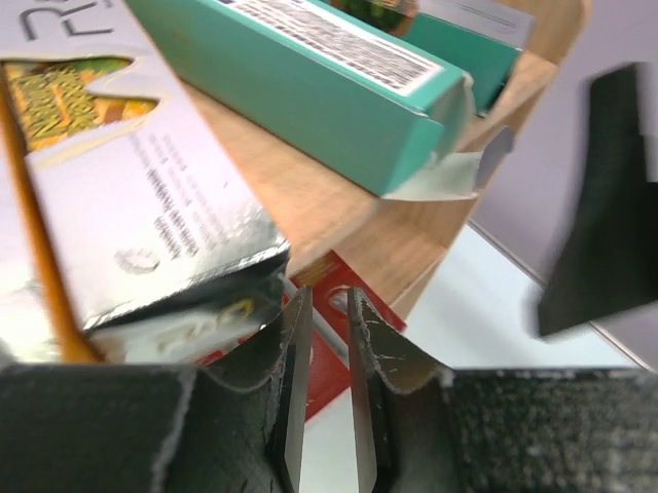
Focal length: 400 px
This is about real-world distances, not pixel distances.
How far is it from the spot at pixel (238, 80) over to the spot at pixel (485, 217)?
Estimated: 0.746 metres.
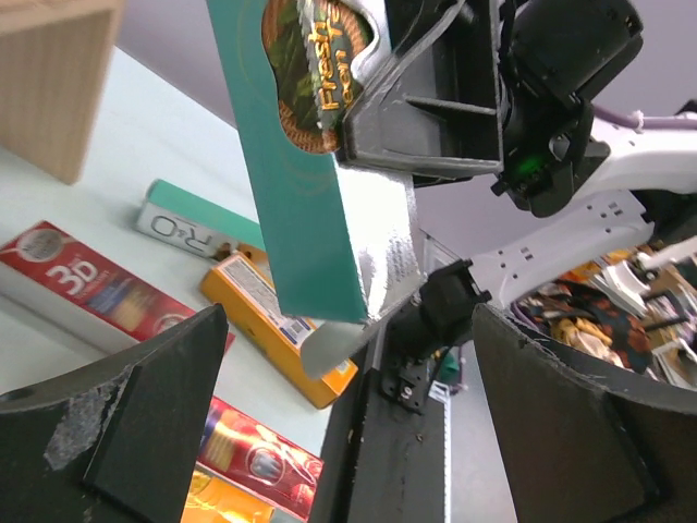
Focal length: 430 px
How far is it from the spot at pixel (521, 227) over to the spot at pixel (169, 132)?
Estimated: 0.630 metres.
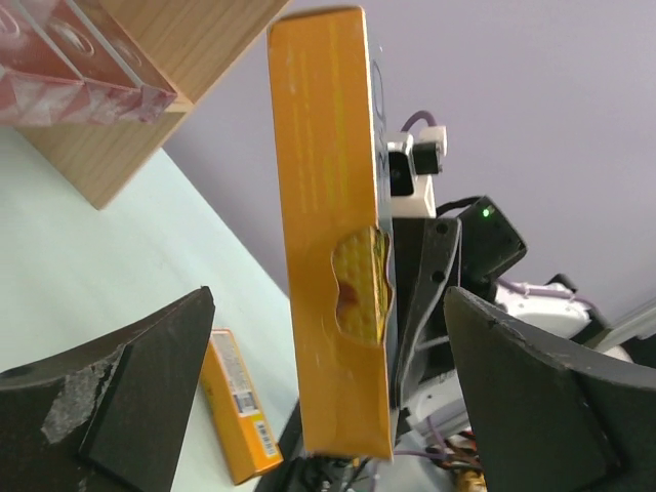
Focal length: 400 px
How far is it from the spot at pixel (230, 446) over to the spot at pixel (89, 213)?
Estimated: 0.368 metres.
